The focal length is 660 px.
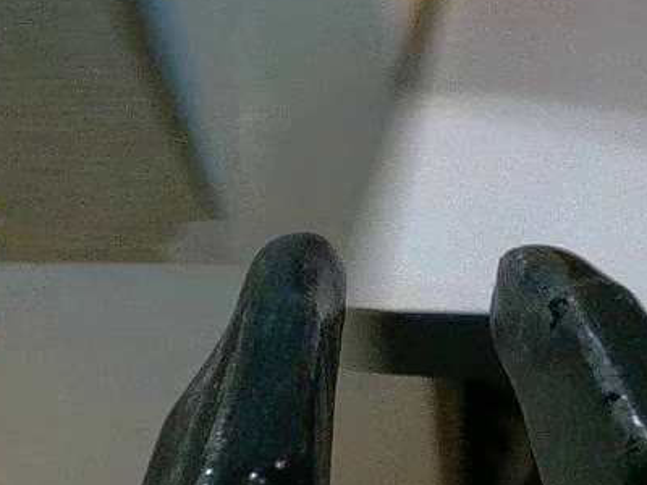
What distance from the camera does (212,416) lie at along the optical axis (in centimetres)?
6.4

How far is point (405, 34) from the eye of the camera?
0.272m

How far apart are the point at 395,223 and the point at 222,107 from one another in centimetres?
14.9

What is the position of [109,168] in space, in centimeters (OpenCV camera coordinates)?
(-10.6, -3.7, 33.1)

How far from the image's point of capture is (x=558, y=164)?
184 millimetres

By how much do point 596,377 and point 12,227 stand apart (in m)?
0.371

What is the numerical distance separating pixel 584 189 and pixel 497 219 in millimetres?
27

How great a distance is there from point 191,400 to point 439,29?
0.800 ft

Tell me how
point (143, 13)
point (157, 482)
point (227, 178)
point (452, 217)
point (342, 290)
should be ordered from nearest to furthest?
point (157, 482) → point (342, 290) → point (452, 217) → point (143, 13) → point (227, 178)

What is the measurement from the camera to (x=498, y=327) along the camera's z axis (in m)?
0.098

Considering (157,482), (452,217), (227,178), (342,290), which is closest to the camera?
(157,482)

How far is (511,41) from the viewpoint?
0.840 feet

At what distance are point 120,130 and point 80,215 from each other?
0.218ft

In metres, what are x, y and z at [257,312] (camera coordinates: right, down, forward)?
(-0.007, 0.008, 0.075)

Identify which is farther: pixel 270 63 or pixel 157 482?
pixel 270 63

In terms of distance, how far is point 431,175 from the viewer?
0.626 ft

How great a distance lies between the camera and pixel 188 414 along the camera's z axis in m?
0.067

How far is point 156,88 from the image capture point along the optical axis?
0.297 meters

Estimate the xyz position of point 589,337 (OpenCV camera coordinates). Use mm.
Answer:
(29, 10, 69)

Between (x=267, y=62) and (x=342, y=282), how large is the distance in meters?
0.204

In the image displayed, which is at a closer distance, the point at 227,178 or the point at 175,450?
the point at 175,450

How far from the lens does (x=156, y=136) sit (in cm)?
31.4

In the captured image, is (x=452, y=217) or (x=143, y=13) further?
(x=143, y=13)
